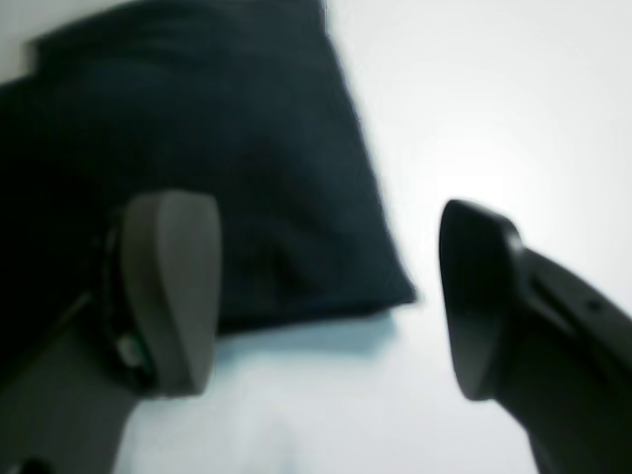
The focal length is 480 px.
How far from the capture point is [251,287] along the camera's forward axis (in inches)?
7.17

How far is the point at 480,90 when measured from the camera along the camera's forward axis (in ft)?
0.782

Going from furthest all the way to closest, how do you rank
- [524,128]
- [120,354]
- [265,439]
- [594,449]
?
[524,128], [265,439], [120,354], [594,449]

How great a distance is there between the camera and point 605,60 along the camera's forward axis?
9.72 inches

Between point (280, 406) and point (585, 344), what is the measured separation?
129 millimetres

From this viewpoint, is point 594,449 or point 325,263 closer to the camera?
point 594,449

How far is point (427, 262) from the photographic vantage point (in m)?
0.198

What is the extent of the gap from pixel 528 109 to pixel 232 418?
195 mm

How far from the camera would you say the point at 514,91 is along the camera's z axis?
0.780 ft

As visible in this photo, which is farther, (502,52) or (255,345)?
(502,52)

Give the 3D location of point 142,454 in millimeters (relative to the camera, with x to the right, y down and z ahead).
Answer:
(-62, 77, 166)

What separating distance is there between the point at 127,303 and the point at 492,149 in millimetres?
189

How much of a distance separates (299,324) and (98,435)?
110 millimetres

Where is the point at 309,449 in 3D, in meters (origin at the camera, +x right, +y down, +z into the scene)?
(-0.002, 0.076, 0.167)

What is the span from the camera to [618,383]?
0.194ft

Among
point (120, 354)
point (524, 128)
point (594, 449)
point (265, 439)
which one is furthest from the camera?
point (524, 128)

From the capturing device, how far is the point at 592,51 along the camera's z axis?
0.249 metres

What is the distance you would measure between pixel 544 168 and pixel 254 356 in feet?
0.505

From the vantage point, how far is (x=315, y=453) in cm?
16.6

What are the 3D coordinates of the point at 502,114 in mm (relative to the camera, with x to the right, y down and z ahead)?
(90, -59, 232)

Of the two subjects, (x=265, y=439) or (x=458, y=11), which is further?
(x=458, y=11)

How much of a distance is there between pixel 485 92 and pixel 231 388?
182 mm

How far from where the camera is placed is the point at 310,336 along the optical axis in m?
0.184
